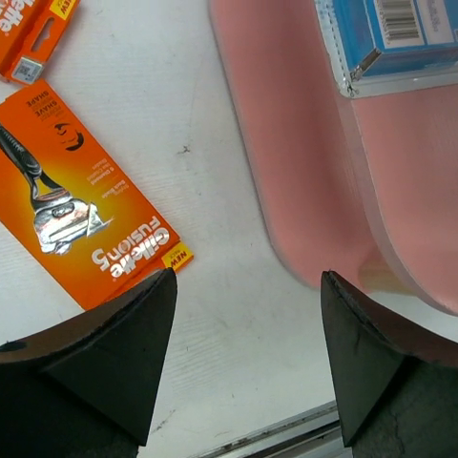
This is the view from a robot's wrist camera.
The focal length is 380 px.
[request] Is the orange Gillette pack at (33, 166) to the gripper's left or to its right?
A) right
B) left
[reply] B
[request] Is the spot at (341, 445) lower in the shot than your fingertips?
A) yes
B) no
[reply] A
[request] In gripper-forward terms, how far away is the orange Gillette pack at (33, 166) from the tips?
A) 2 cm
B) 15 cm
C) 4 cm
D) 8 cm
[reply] B
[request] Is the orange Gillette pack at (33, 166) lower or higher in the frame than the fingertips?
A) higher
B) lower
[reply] A
